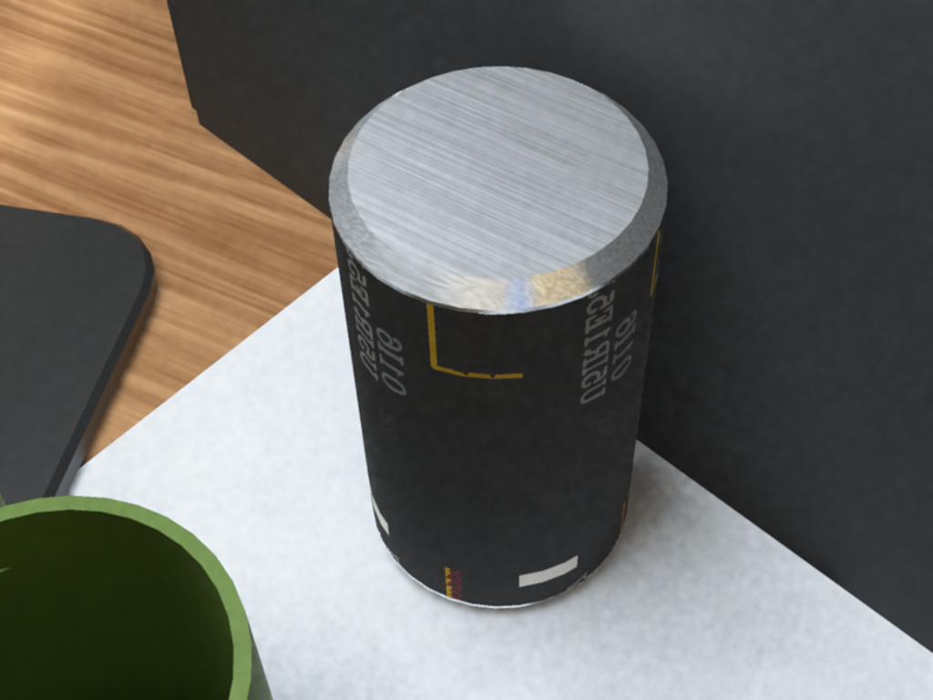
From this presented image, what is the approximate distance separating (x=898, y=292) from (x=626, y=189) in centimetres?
5.7

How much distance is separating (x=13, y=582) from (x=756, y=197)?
6.50 inches

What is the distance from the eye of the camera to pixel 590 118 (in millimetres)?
275

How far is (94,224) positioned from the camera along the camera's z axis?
1.360 ft

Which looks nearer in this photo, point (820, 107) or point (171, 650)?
point (820, 107)

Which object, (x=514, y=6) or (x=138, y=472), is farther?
(x=138, y=472)

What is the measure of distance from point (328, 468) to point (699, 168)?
0.452 feet

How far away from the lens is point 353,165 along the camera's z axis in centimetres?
26.8

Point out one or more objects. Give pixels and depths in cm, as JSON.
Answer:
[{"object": "can", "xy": [498, 324], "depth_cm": 25.3}]

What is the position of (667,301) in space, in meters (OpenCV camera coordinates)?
(0.047, -0.011, 0.325)

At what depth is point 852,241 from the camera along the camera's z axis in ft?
0.88

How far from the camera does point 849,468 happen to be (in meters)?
0.31

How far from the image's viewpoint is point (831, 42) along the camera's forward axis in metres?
0.24

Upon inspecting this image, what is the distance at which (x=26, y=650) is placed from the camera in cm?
28.4

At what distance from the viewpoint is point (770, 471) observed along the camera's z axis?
0.34 metres

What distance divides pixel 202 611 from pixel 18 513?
0.04 metres

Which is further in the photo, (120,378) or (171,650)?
(120,378)

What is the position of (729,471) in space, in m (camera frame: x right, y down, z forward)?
(0.066, 0.031, 0.351)
